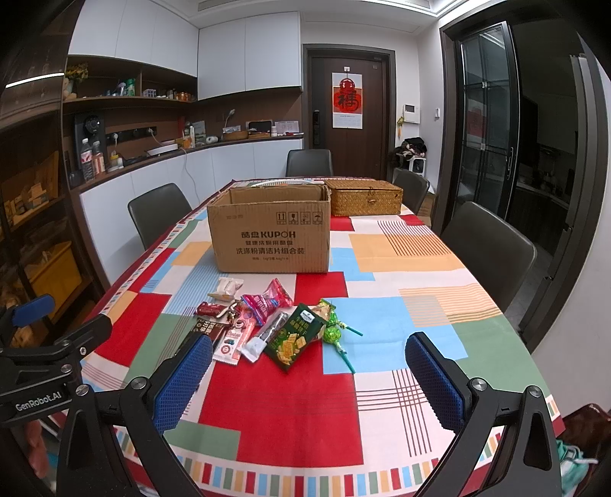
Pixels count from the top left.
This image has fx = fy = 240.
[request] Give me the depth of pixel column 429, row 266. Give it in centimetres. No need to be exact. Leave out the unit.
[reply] 49
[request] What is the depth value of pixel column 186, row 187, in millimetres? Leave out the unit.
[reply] 1596
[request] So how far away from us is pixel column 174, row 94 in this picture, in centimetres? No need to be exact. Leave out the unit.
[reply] 159
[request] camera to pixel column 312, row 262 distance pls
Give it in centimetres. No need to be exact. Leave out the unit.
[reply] 46
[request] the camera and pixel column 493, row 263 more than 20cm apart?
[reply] Yes
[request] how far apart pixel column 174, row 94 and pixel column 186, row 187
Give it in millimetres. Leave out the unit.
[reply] 1142
